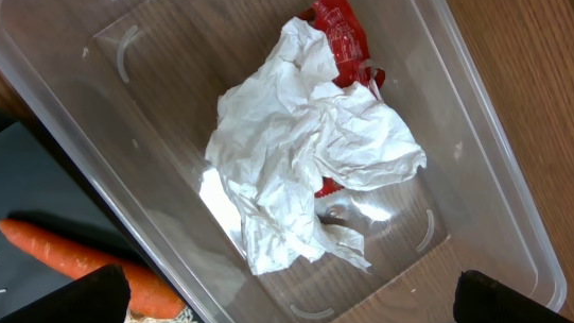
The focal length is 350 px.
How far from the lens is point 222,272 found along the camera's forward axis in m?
0.274

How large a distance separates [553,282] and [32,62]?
1.189ft

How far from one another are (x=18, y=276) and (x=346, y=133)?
0.251 meters

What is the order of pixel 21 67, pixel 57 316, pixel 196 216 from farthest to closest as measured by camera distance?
pixel 196 216
pixel 21 67
pixel 57 316

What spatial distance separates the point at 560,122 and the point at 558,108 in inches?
0.53

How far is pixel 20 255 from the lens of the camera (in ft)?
0.796

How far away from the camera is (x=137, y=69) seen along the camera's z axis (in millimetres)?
239

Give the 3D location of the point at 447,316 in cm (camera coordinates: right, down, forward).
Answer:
(15.2, 14.7, 32.2)

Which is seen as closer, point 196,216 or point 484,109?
point 484,109

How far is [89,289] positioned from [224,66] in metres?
0.196

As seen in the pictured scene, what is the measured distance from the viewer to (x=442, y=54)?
0.611ft

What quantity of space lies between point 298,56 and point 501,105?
0.655 ft

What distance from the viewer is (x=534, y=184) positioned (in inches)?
12.40

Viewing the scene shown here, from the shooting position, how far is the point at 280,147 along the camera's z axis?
222 mm

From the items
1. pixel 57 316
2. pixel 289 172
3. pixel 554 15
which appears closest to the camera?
pixel 57 316

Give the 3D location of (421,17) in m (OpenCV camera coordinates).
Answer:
(0.080, -0.086, 0.203)

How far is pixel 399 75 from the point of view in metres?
0.271

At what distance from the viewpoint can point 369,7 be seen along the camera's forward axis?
260 millimetres

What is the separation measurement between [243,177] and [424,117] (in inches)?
6.29

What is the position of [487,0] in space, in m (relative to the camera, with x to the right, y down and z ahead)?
(0.164, -0.132, 0.276)

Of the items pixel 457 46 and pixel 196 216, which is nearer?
pixel 457 46

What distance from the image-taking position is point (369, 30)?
0.263 metres
